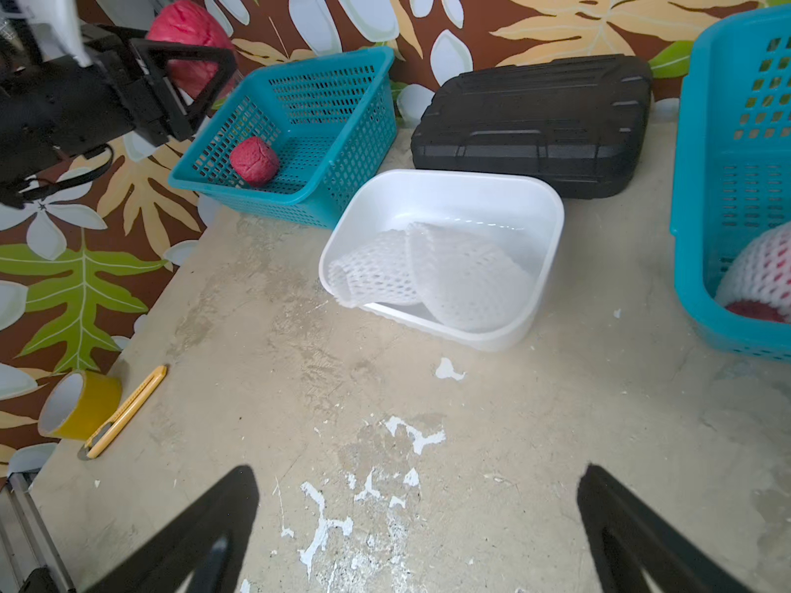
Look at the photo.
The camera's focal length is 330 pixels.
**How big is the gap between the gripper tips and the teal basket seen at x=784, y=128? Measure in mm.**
approx 423mm

